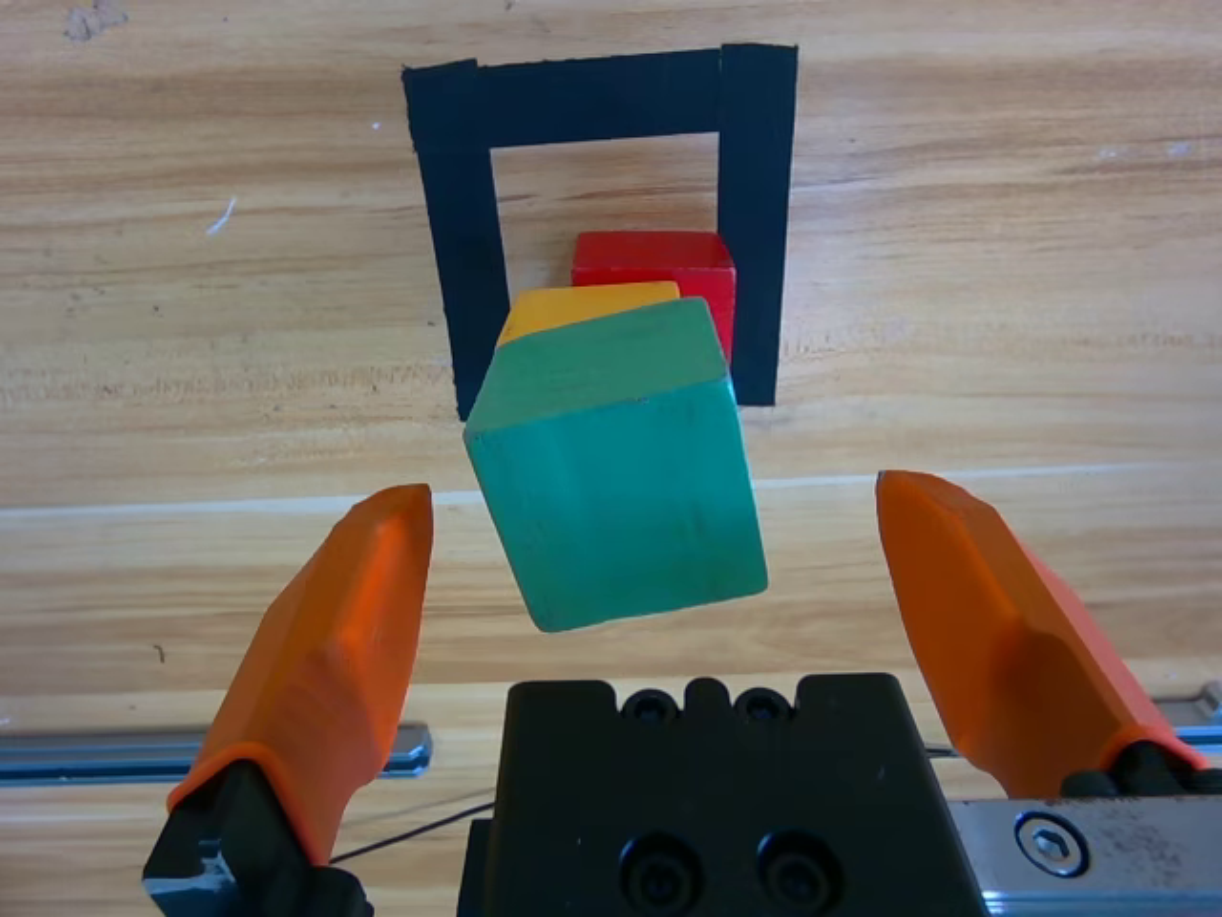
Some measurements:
- At what distance from the camera does the yellow cube at column 573, row 306 appear? Measure in cm. Number only.
= 15
- The green cube at column 623, row 469: how wide? Measure in cm. Number only.
= 4
- So how far away from us is the black tape rectangular block at column 573, row 94 in this picture? Measure in cm. Number only.
= 20
- please estimate depth for the red cube at column 659, row 256
Measure in cm. Number only.
= 19
